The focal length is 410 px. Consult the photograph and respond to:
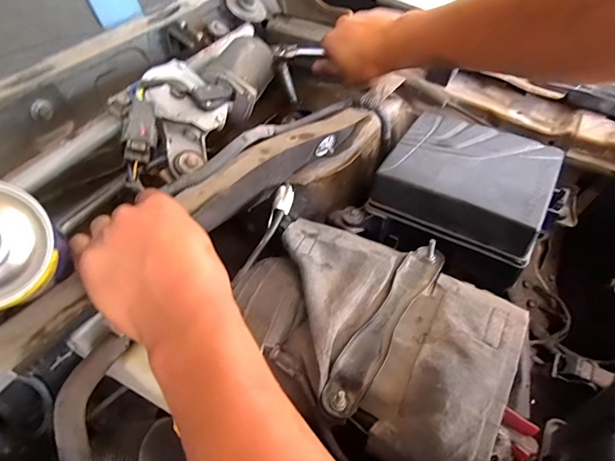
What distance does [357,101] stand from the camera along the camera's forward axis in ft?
1.588

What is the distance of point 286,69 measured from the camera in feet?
1.920

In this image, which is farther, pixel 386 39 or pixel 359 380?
pixel 386 39

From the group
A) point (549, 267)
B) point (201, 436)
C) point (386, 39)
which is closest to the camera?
point (201, 436)

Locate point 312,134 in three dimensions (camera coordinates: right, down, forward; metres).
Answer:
(0.005, -0.102, 0.433)

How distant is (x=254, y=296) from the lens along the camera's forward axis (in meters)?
0.383

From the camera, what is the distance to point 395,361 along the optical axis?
0.353m

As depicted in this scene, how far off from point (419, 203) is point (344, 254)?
0.373ft

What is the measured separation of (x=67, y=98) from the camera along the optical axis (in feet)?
1.513

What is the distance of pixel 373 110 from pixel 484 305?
25.0 cm

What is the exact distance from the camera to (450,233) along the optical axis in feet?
1.542

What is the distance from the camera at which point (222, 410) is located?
21.4 centimetres

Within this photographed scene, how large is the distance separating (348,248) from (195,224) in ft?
0.594

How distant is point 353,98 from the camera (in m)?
0.481

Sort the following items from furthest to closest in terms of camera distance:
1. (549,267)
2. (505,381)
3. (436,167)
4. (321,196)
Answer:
(549,267), (321,196), (436,167), (505,381)

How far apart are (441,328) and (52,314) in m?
0.306

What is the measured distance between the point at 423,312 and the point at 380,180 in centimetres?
16.3

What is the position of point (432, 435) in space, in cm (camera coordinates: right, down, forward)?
(9.3, 15.2, 30.3)

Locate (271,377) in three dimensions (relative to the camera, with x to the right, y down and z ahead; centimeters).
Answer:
(-2.1, 8.5, 23.5)

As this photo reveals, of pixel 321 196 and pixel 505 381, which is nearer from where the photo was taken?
pixel 505 381

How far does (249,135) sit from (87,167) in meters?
0.256

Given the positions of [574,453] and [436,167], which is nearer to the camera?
[574,453]

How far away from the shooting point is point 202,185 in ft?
1.181
